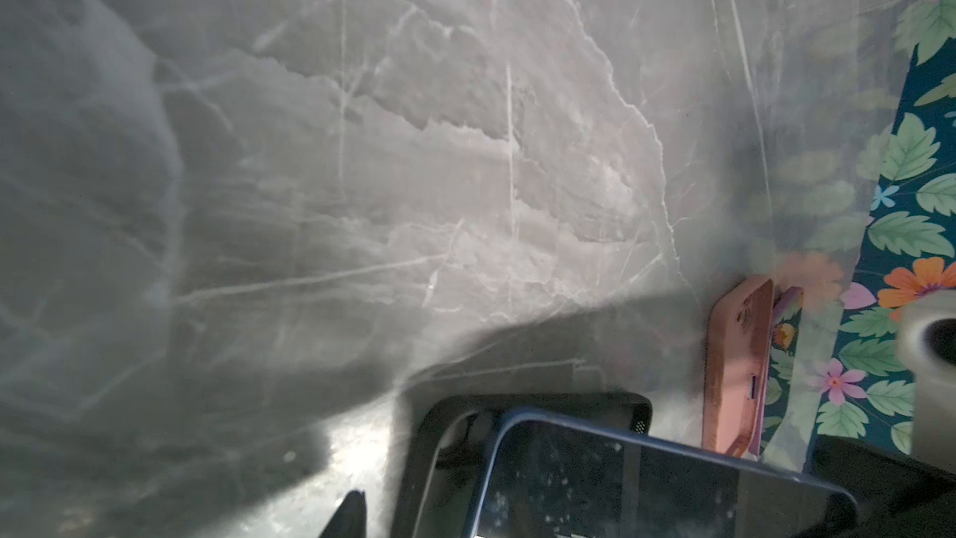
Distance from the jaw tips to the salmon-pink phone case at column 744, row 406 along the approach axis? ~0.177 meters
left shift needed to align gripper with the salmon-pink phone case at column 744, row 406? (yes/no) No
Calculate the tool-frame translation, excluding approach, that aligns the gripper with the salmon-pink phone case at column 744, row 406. Right: 0.268 meters, then down: 0.124 meters
